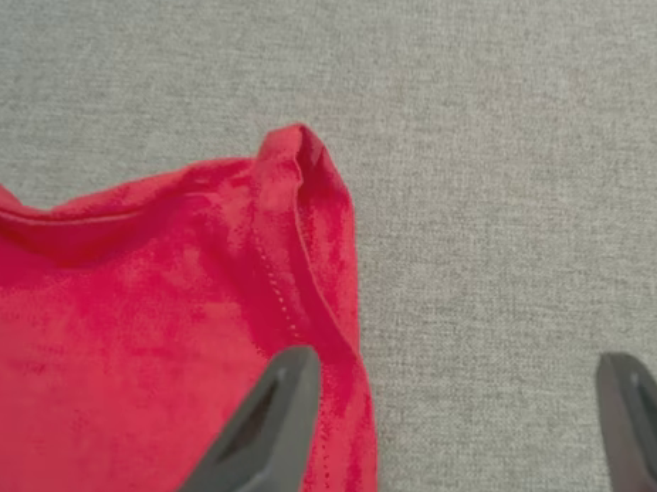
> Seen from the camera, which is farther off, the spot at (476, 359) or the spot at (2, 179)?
the spot at (2, 179)
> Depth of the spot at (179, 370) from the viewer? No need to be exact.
approximately 18 cm
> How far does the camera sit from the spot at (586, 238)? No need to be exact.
approximately 20 cm
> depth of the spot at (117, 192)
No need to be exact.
approximately 20 cm
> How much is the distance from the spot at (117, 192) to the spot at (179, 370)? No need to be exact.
approximately 5 cm
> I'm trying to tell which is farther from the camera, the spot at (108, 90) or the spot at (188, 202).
the spot at (108, 90)
